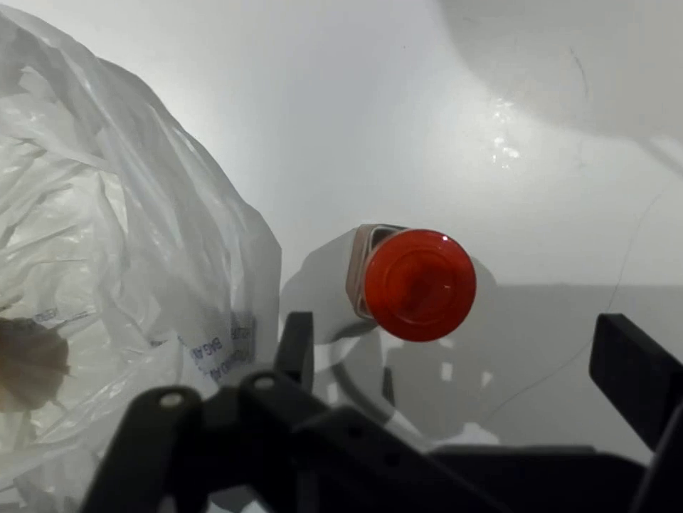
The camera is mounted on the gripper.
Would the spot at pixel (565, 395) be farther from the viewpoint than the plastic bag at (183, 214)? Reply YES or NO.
YES
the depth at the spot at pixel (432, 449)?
roughly 318 millimeters
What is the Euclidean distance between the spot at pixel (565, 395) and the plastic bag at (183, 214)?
roughly 248 millimeters
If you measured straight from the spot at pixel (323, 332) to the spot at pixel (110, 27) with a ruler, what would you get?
roughly 208 millimeters
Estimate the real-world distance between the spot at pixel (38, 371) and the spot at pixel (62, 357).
roughly 15 millimeters
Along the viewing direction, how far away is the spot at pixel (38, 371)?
roughly 298 millimeters
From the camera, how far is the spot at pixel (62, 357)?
roughly 299 millimeters
